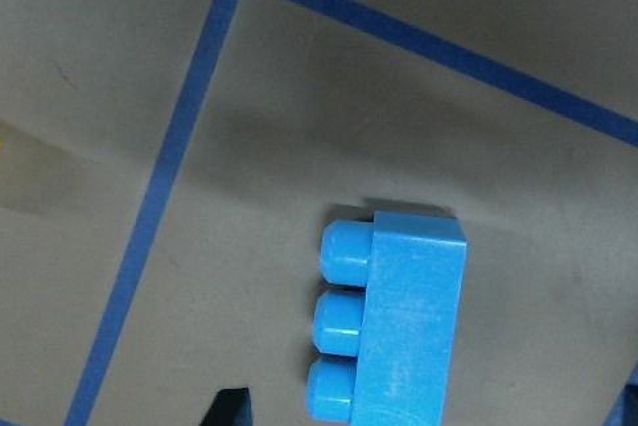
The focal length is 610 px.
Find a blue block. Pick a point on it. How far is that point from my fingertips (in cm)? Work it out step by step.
Where the fingertips would meet: pixel (440, 397), depth ≈ 16.0 cm
Blue block: pixel (385, 334), depth ≈ 24.3 cm
Ahead = object depth − fingertip depth = 24.3 − 16.0 = 8.3 cm
Right of the fingertips ≈ -1.6 cm
Down from the fingertips ≈ 0.5 cm
Distance = √(ahead² + right² + down²) = √(8.3² + (-1.6)² + 0.5²) = 8.5 cm
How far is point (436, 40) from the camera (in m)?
0.248
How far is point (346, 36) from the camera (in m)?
0.247
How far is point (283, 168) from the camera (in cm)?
25.9
